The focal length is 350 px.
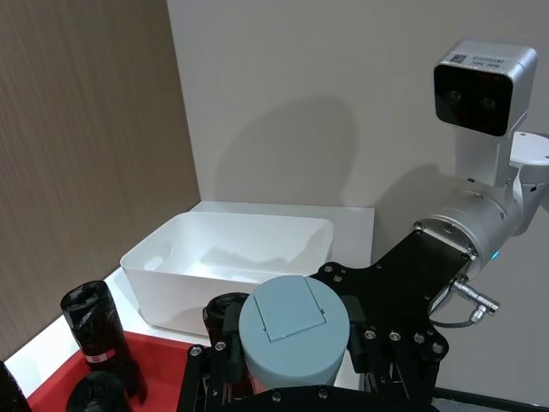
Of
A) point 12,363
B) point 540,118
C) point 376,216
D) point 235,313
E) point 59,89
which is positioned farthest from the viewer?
point 376,216

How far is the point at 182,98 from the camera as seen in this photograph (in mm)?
917

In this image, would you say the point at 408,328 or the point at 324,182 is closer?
the point at 408,328

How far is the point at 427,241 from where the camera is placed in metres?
0.251

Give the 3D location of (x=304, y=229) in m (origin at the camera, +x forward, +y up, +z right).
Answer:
(0.625, -0.041, 0.054)

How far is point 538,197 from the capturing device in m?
0.300

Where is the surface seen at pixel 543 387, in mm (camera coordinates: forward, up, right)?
(1006, -527, 779)

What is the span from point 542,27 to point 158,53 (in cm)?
80.1

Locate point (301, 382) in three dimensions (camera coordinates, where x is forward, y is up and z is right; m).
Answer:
(0.152, -0.076, 0.012)

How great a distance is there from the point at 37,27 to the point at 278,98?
49.1 cm

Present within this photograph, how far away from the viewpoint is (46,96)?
0.549m

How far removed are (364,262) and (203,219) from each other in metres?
0.320

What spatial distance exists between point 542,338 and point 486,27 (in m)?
0.826

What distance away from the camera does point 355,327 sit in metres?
0.166

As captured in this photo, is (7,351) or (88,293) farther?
(7,351)

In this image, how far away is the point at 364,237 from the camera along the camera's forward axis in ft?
2.536

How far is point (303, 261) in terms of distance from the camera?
649 millimetres

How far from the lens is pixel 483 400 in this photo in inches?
43.52

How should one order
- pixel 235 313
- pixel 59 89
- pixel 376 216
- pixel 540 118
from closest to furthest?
pixel 235 313 → pixel 59 89 → pixel 540 118 → pixel 376 216

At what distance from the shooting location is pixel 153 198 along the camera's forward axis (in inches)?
32.39

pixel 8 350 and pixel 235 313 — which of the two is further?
pixel 8 350

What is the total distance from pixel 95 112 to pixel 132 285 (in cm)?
34.4

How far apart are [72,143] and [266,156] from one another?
45.9 cm
